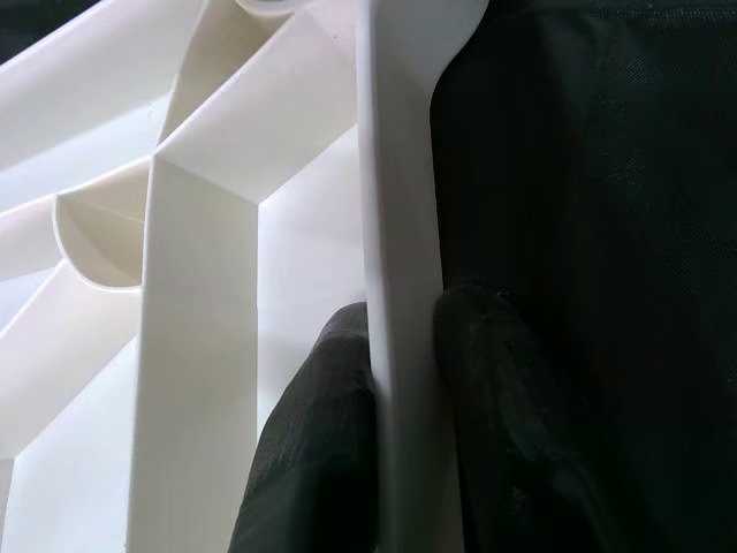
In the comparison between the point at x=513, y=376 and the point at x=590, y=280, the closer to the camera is the point at x=513, y=376.
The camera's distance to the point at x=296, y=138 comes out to 13.2 centimeters.
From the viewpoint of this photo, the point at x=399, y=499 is 6.4 centimeters away.
